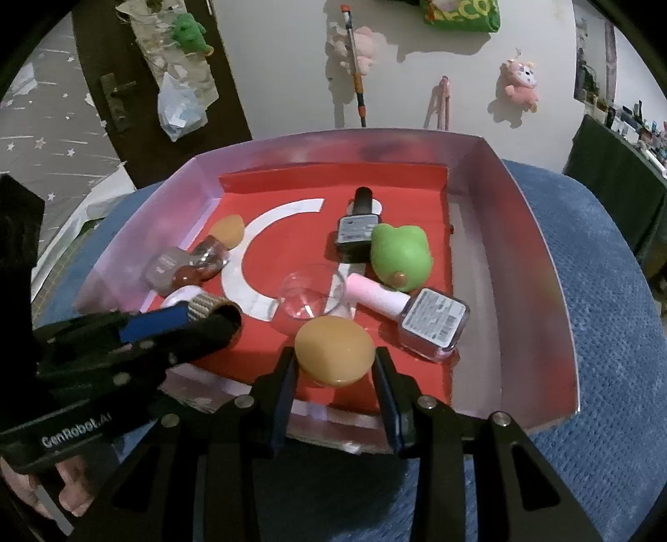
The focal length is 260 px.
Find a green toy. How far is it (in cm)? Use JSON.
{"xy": [401, 260], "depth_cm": 14.2}
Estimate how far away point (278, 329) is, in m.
0.167
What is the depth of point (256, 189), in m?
0.269
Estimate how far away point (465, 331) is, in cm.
14.3
